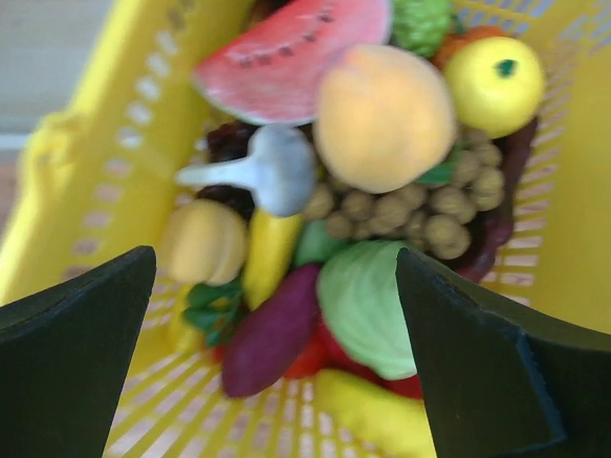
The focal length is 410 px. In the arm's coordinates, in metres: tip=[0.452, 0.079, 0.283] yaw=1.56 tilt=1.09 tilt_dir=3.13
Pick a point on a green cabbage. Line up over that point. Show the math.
Green cabbage: pixel (358, 297)
Where the gripper would land: (285, 279)
Offset right in the picture: about 0.047 m
Offset up in the picture: about -0.013 m
Picture right, in the arm's axes = (cos(yaw), sin(yaw)) = (cos(1.56), sin(1.56)) = (0.011, 1.000)
Picture up, in the arm's axes = (-sin(yaw), cos(yaw)) = (-1.000, 0.011)
Move = offset right * picture right + offset up * picture up = 0.047 * (0.011, 1.000) + (-0.013) * (-1.000, 0.011) = (0.014, 0.047) m
Goal = tip + move = (0.452, 0.079) + (0.014, 0.047) = (0.466, 0.126) m
Length of the move = sqrt(0.014^2 + 0.047^2) = 0.049 m
Lined up to begin with (within 0.02 m)? 0.049 >= 0.02, so no
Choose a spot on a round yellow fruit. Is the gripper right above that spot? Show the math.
Round yellow fruit: pixel (496, 79)
Where the gripper would land: (285, 279)
Offset right in the picture: about 0.158 m
Offset up in the picture: about 0.145 m
Picture right, in the arm's axes = (cos(yaw), sin(yaw)) = (cos(1.56), sin(1.56)) = (0.011, 1.000)
Picture up, in the arm's axes = (-sin(yaw), cos(yaw)) = (-1.000, 0.011)
Move = offset right * picture right + offset up * picture up = 0.158 * (0.011, 1.000) + 0.145 * (-1.000, 0.011) = (-0.143, 0.160) m
Goal = tip + move = (0.452, 0.079) + (-0.143, 0.160) = (0.309, 0.239) m
Length of the move = sqrt((-0.143)^2 + 0.160^2) = 0.215 m
Lined up (within 0.02 m)? 0.215 >= 0.02, so no
